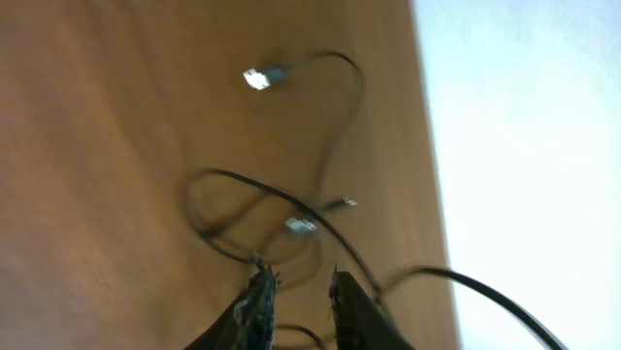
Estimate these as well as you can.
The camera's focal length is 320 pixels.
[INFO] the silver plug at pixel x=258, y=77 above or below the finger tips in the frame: above
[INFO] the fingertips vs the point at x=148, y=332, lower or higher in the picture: higher
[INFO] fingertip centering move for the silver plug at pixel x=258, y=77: left by 0.052 metres / up by 0.022 metres
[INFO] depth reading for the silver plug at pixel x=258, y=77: 0.312 metres
